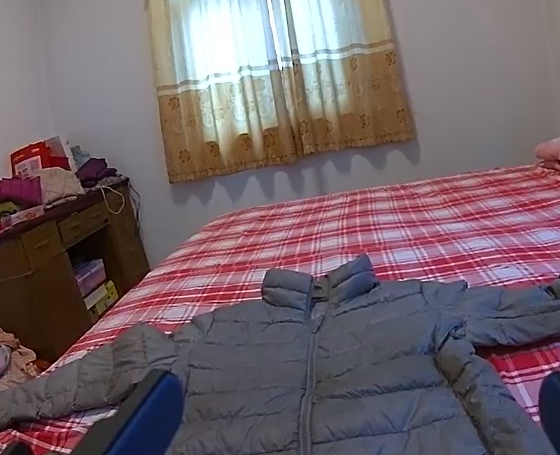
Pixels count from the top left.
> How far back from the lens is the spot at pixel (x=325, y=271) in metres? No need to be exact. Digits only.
0.9
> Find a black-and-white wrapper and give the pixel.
black-and-white wrapper not found
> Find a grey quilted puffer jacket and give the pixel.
(x=329, y=446)
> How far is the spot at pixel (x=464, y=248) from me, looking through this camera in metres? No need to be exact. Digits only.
0.8
